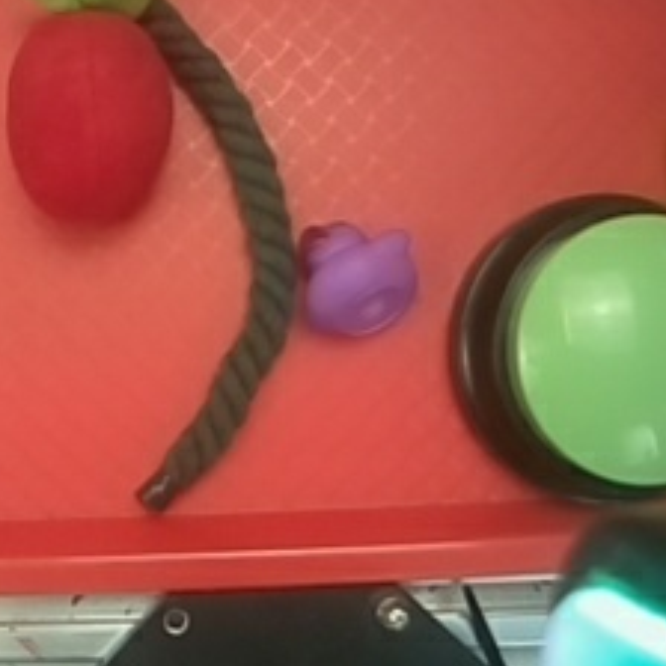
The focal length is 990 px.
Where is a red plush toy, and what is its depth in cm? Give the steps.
Pixel: (90, 93)
Opposite edges: (10, 87), (170, 87)
Size in the image = 170 − 10 = 160 px
Physical size ≈ 4.3 cm
Distance = focal length × physical size / size in the image = 990 × 4.3 / 160 = 26.6 cm
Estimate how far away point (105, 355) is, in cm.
28.7
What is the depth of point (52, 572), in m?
0.27
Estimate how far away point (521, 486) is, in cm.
28.7
